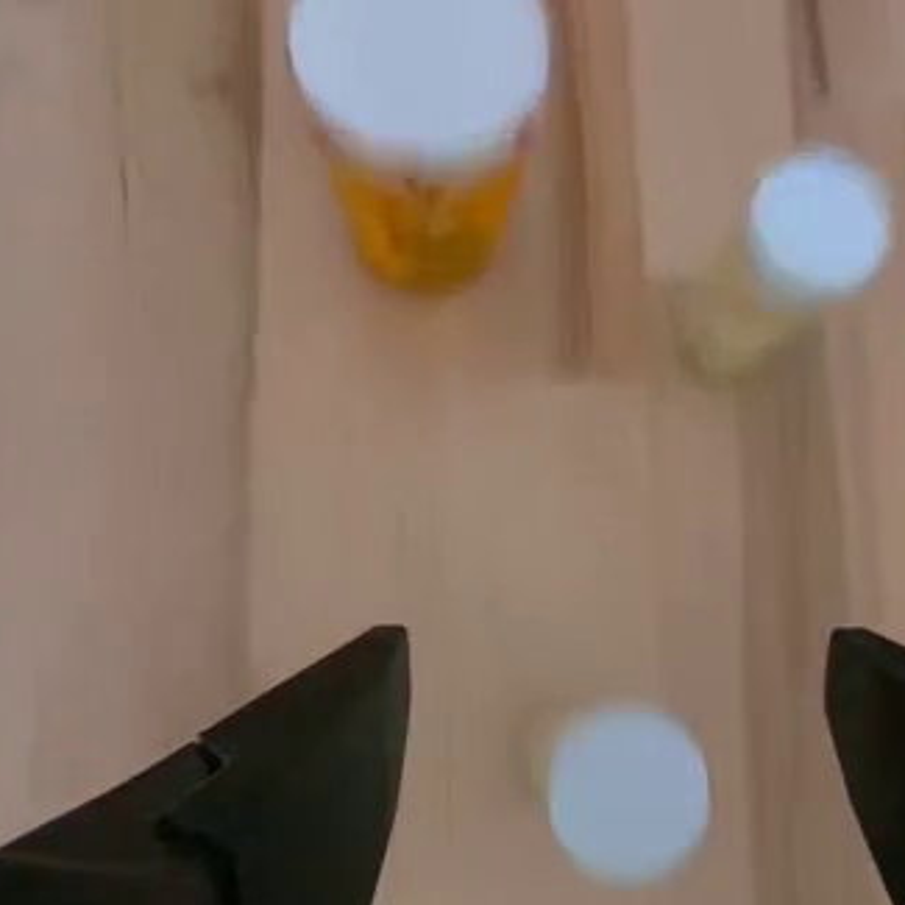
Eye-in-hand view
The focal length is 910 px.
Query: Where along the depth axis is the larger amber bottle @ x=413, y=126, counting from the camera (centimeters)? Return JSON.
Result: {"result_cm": 15.2}
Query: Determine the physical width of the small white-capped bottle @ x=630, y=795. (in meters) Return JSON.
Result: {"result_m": 0.026}
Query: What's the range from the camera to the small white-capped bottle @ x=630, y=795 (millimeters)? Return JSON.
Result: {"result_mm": 142}
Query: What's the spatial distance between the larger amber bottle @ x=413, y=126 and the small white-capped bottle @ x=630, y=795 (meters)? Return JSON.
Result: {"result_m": 0.115}
